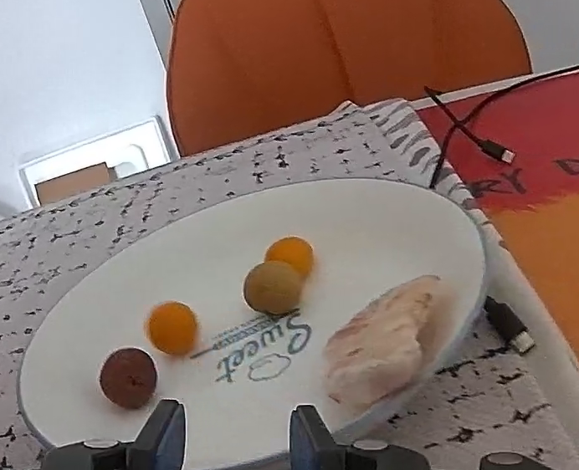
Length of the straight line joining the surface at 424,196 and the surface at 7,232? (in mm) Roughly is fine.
About 437 millimeters, straight-line.
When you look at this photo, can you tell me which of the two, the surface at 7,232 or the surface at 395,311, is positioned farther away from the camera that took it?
The surface at 7,232.
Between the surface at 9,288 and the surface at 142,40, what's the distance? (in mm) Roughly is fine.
Best guess: 1409 millimeters.
